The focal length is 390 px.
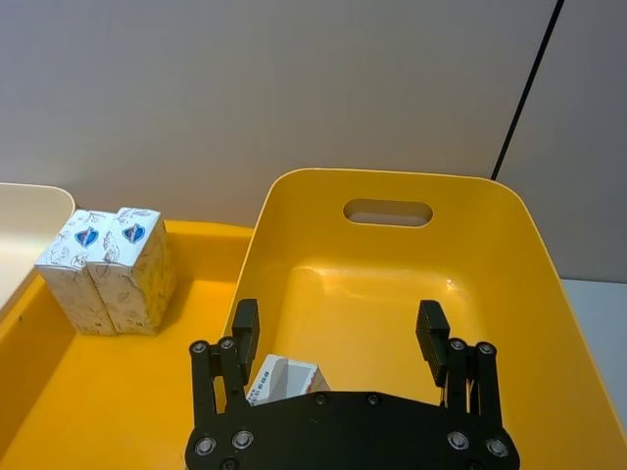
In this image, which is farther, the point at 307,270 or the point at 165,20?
the point at 307,270

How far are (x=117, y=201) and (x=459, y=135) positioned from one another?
0.33 meters

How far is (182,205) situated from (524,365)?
32.4 cm

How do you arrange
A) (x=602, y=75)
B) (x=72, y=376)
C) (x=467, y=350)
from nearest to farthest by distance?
(x=467, y=350), (x=602, y=75), (x=72, y=376)

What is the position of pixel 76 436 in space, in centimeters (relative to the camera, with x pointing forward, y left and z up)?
(28.7, 18.0, -15.2)

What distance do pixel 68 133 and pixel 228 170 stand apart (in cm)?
14.2

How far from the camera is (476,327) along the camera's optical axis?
35.2 cm

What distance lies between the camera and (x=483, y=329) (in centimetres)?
34.4

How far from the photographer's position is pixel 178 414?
0.984 ft

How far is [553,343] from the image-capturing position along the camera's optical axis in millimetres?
241

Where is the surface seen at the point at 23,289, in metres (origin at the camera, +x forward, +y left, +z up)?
(0.295, 0.226, -0.042)

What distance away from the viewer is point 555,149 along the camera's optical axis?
29.5cm

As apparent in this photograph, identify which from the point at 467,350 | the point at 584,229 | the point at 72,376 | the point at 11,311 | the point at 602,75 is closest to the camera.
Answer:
the point at 467,350

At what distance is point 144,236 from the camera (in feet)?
0.97

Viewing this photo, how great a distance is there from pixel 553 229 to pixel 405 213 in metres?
0.14

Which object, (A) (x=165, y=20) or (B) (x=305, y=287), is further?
(B) (x=305, y=287)

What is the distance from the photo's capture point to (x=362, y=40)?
0.833 feet

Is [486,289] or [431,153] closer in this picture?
[431,153]

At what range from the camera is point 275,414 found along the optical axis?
116 millimetres

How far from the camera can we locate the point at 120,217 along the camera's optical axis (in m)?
0.31

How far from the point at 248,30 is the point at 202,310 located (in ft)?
0.80

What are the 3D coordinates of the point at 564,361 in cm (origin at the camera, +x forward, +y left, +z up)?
(22.7, -14.9, -7.6)

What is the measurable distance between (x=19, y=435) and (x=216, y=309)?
6.70 inches
